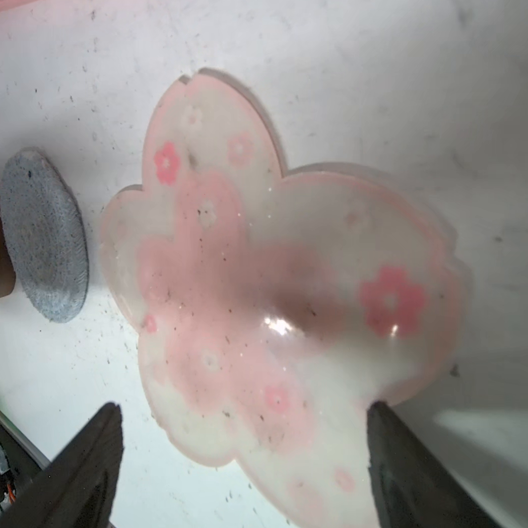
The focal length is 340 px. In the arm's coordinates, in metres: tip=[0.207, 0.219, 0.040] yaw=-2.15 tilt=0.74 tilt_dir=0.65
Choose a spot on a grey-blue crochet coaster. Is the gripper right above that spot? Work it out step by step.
Grey-blue crochet coaster: at (45, 237)
Going straight down, the gripper lands at: (294, 369)
Error right in the image ≈ -0.169 m
Error up in the image ≈ 0.015 m
Image right, in the arm's axes = (cos(yaw), sin(yaw)) = (cos(-2.15), sin(-2.15)) = (-0.547, -0.837)
Image up, in the arm's axes = (-sin(yaw), cos(yaw)) = (0.837, -0.547)
Move = error right · image right + error up · image up = -0.169 · (-0.547, -0.837) + 0.015 · (0.837, -0.547) = (0.105, 0.133) m
Target = tip + move = (0.207, 0.219) + (0.105, 0.133) = (0.312, 0.352) m
Length of the move = √(0.105² + 0.133²) = 0.169 m
Lined up (within 0.02 m)? 0.169 ≥ 0.02, so no
